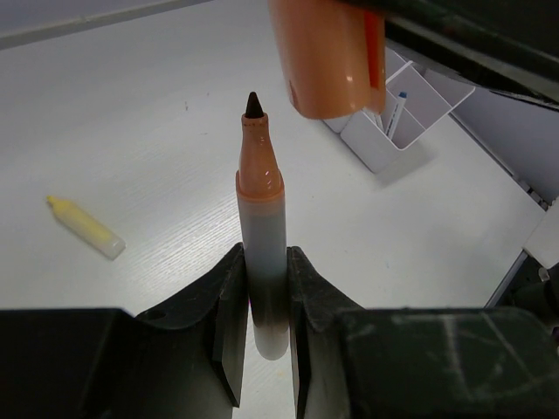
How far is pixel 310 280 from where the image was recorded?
10.0 centimetres

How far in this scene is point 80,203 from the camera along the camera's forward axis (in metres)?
0.397

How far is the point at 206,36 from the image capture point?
580 millimetres

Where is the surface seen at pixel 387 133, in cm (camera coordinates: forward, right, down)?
(52.7, 16.3, -12.4)

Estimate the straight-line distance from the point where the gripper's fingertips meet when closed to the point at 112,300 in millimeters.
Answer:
284

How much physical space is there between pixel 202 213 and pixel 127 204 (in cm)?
9.0

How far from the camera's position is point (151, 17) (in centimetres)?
56.3

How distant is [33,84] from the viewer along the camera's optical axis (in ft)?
1.463

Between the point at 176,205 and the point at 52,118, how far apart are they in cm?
19.6

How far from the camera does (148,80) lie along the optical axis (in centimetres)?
50.4

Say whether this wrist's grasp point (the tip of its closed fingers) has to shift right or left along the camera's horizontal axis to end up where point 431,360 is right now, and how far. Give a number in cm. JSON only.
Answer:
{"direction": "right", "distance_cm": 2.0}

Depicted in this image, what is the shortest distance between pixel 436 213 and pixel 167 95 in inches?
18.08

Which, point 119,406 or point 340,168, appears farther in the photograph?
point 340,168

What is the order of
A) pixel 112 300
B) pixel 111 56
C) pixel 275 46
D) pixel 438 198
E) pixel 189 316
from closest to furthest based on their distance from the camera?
1. pixel 189 316
2. pixel 112 300
3. pixel 111 56
4. pixel 438 198
5. pixel 275 46

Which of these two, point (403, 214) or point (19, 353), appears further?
point (403, 214)

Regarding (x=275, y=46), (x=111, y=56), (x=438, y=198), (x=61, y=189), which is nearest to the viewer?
(x=61, y=189)

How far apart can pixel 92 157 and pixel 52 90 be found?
11.8cm

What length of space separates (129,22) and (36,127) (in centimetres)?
24.4

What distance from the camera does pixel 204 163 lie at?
0.469 meters

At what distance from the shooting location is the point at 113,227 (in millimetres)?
396

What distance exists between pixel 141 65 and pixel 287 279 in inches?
20.67

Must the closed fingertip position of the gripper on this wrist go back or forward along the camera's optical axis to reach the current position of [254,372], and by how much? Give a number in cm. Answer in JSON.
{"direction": "back", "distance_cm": 4.3}

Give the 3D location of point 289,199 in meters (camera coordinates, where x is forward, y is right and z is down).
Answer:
(0.485, 0.011, -0.021)

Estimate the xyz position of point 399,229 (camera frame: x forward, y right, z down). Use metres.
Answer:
(0.520, 0.179, 0.023)

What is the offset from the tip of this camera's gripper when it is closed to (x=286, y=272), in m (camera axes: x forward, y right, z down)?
(-0.042, 0.007, 0.002)

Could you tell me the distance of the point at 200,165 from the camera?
466 millimetres

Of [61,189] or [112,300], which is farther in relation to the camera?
[61,189]
